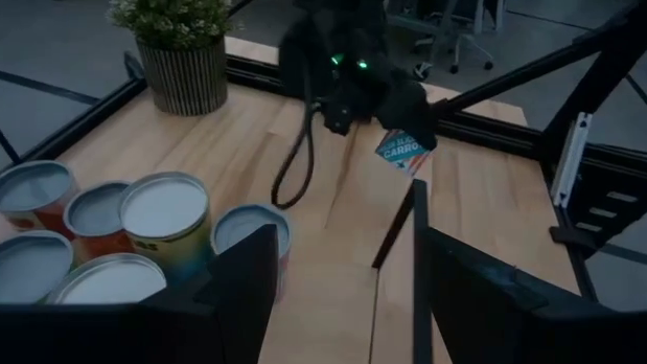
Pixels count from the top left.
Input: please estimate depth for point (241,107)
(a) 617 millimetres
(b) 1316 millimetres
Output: a
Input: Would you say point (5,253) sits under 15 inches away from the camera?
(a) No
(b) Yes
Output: b
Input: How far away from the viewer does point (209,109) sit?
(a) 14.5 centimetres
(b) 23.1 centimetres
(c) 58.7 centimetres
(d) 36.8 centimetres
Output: c
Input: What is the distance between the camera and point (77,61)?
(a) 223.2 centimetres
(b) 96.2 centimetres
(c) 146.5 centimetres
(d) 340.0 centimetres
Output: a
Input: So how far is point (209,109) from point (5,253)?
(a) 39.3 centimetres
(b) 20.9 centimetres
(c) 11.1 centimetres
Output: a
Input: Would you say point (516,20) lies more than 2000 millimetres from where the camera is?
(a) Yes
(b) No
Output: a
